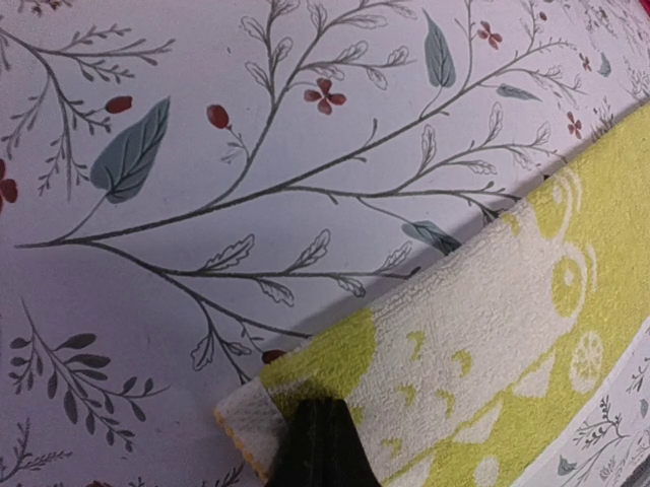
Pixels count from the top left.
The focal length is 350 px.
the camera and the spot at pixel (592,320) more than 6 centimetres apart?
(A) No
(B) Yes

(B) Yes

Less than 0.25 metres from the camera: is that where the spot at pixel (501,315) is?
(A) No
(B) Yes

(B) Yes

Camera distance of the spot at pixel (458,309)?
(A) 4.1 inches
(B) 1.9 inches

(A) 4.1 inches

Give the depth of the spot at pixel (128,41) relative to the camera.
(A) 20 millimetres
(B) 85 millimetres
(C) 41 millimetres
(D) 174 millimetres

(B) 85 millimetres

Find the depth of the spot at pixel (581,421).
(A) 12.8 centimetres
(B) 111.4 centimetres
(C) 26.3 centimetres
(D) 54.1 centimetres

(A) 12.8 centimetres

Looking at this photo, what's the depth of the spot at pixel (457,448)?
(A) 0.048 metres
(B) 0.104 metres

(B) 0.104 metres

